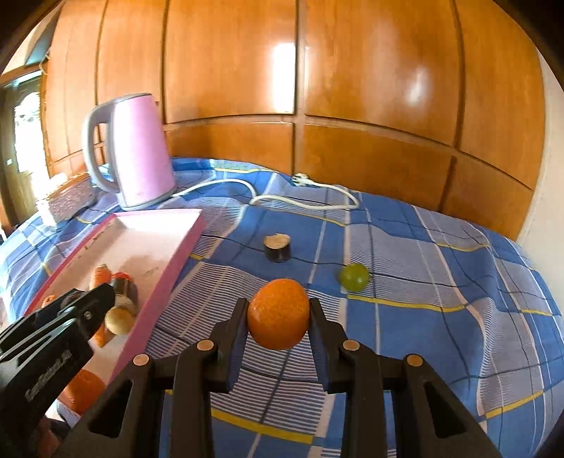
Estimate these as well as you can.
Camera-to-aubergine stub @ [277, 247] range? 0.262 m
What's the z-distance of the surface at [218, 366] from the camera? 0.070 m
At what distance from the camera does the tray @ [169, 271] appear? 0.208 m
Compute the depth of the orange @ [279, 314] in camera coordinates. 0.100 m
